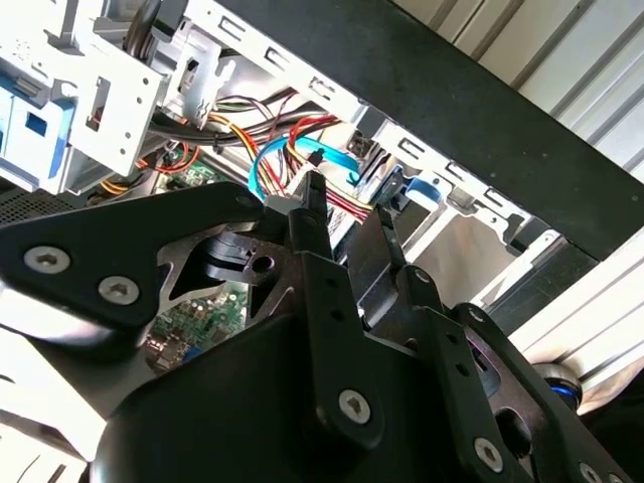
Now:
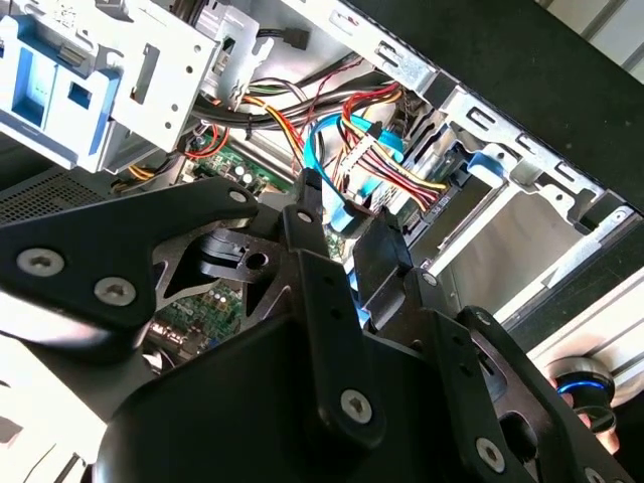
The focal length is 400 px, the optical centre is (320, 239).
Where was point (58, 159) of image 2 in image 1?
[19, 182]
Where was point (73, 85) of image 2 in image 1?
[30, 114]
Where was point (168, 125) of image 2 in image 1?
[123, 151]
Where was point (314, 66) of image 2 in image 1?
[277, 86]
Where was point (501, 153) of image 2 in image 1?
[436, 179]
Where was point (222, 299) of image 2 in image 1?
[199, 307]
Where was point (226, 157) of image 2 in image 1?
[199, 171]
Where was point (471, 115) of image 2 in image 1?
[402, 144]
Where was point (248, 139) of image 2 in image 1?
[219, 153]
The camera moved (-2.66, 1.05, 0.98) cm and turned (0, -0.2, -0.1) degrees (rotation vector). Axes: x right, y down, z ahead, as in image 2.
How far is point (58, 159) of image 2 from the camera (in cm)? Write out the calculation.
Same point in image 1: (19, 182)
Lens distortion: small
With the camera's turn undone = (19, 182) rotated by (0, 0.2, 0.1) degrees = (21, 182)
Disparity in x = 21 - 58 = -37 px
Pixels from centre = 21 - 320 = -299 px
Depth = (focal length × move right - pixels from centre × move ahead) / disparity = (400 × (-2.66) - (-299) × 0.98) / (-37) = (-1064 - (-293.02)) / (-37) = -770.98 / (-37) = 20.8 cm
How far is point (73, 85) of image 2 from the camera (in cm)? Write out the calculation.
Same point in image 1: (30, 114)
Lens distortion: small
With the camera's turn undone = (30, 114) rotated by (0, 0.2, 0.1) degrees = (32, 114)
Disparity in x = 32 - 73 = -41 px
Pixels from centre = 32 - 320 = -288 px
Depth = (focal length × move right - pixels from centre × move ahead) / disparity = (400 × (-2.66) - (-288) × 0.98) / (-41) = (-1064 - (-282.24)) / (-41) = -781.76 / (-41) = 19.1 cm
